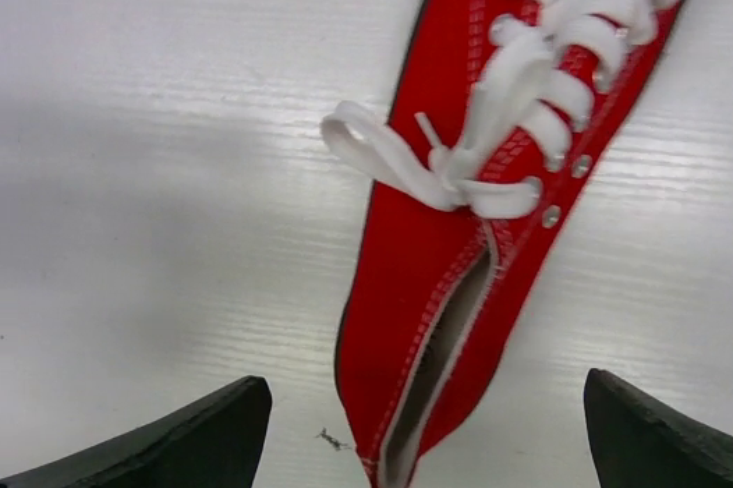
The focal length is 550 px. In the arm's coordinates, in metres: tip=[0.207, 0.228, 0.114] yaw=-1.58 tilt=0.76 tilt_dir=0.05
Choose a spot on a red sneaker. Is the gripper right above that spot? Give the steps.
Red sneaker: pixel (527, 69)
Where the gripper would land: (434, 363)
Offset right in the image ≈ 0.027 m
Offset up in the image ≈ 0.084 m
Image right, in the arm's axes = (cos(yaw), sin(yaw)) = (cos(-1.58), sin(-1.58)) = (-0.009, -1.000)
Image up, in the arm's axes = (-sin(yaw), cos(yaw)) = (1.000, -0.009)
Move = offset right * image right + offset up * image up = 0.027 * (-0.009, -1.000) + 0.084 * (1.000, -0.009) = (0.084, -0.028) m
Goal = tip + move = (0.207, 0.228) + (0.084, -0.028) = (0.291, 0.200) m
Length of the move = sqrt(0.084^2 + (-0.028)^2) = 0.089 m
Lined up (within 0.02 m)? 0.089 >= 0.02, so no
